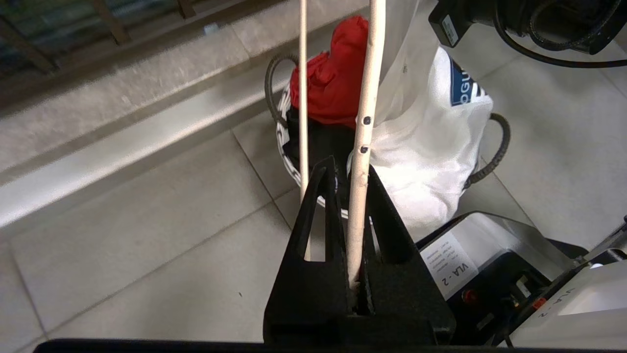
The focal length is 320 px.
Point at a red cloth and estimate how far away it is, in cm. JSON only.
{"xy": [336, 67], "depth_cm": 57.0}
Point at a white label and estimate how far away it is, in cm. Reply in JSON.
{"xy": [451, 266], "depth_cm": 62.2}
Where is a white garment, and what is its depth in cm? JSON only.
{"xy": [432, 115], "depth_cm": 51.8}
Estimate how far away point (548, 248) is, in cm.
66.5
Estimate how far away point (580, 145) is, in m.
1.043
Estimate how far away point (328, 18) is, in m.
0.719
